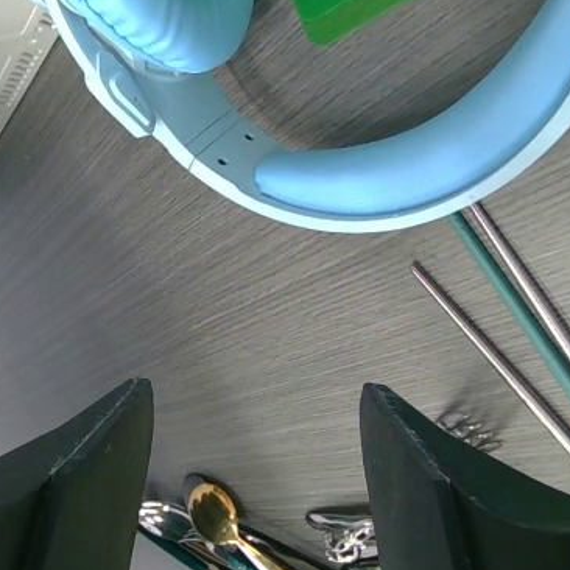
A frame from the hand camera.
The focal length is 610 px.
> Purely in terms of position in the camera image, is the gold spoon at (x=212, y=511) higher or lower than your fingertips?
lower
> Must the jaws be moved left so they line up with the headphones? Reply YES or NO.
YES
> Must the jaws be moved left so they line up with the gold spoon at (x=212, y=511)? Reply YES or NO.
YES
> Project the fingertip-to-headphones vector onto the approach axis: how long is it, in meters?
approx. 0.117 metres
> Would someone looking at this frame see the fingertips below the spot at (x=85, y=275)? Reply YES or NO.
YES
